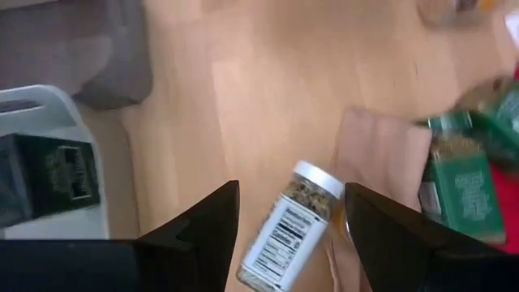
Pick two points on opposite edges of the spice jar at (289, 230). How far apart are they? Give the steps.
True size ≈ 4.2 cm
Opposite edges: (267, 218), (315, 245)
Size in pixels = √((315 − 267)² + (245 − 218)²) = 55 px
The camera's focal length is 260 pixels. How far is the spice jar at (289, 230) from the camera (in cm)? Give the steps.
Distance from the camera = focal length × true size ÷ size in pixels = 260 × 4.2 ÷ 55 = 19.9 cm
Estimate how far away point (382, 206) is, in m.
0.08
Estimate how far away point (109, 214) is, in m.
0.19
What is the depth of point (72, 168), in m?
0.21
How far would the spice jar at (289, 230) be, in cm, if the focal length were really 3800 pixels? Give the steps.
Distance from the camera = focal length × true size ÷ size in pixels = 3800 × 4.2 ÷ 55 = 290.2 cm
